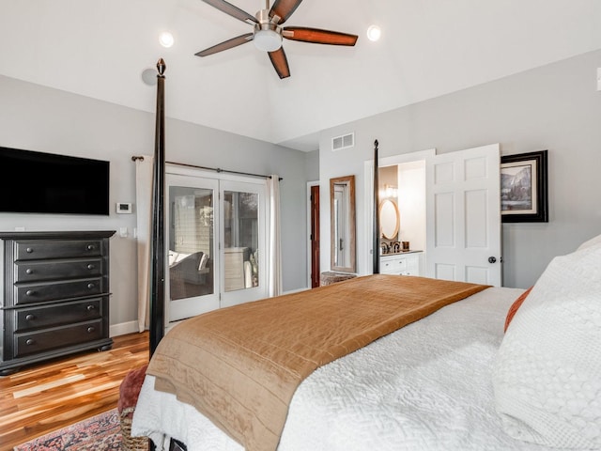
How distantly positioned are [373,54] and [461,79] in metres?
0.97

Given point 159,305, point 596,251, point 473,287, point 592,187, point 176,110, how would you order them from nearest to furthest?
point 596,251
point 159,305
point 473,287
point 592,187
point 176,110

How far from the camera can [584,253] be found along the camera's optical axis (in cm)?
82

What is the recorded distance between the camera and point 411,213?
17.8 ft

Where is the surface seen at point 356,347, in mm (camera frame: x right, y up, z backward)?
(177, -385, -1023)

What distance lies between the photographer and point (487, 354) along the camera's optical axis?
3.14ft

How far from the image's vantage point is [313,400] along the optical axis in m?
0.79

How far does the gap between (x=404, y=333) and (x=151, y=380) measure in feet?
3.64

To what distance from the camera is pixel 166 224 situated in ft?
13.9

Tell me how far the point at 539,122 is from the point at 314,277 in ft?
13.4

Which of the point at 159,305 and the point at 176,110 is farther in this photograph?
the point at 176,110

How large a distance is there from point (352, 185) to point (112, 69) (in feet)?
10.3

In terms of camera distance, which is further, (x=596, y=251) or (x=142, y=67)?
(x=142, y=67)

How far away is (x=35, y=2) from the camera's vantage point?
2.87 m

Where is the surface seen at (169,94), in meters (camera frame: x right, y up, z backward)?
(-1.64, 1.64, -4.05)

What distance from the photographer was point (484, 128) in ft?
11.0

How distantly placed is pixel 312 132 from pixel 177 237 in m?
2.47

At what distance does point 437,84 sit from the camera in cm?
355

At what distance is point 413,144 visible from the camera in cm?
388

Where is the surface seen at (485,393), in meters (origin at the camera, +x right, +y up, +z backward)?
(0.43, -0.39, -0.76)

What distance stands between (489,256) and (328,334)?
8.81 feet

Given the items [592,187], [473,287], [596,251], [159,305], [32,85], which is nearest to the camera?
[596,251]

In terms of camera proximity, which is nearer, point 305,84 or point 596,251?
point 596,251
